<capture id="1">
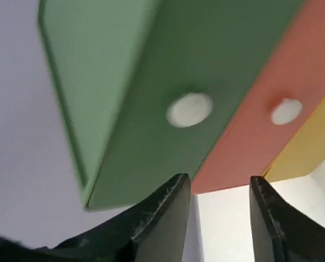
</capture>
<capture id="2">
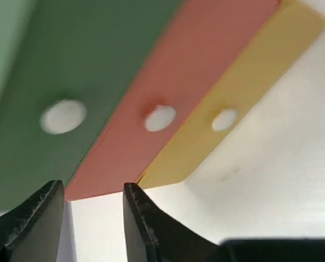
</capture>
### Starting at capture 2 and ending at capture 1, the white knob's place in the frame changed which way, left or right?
right

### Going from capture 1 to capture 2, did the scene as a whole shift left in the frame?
yes

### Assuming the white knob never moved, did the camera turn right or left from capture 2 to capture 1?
left

